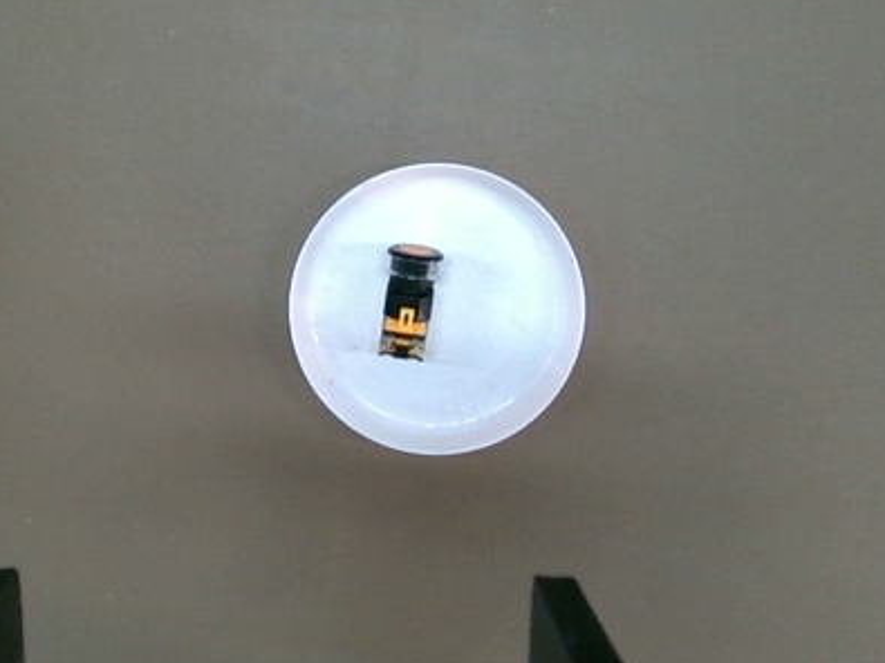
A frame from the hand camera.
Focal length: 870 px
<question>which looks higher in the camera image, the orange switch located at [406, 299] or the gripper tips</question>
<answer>the orange switch located at [406, 299]</answer>
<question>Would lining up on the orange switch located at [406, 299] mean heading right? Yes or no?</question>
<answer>yes</answer>
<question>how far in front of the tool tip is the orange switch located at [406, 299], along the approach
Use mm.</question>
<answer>374</answer>
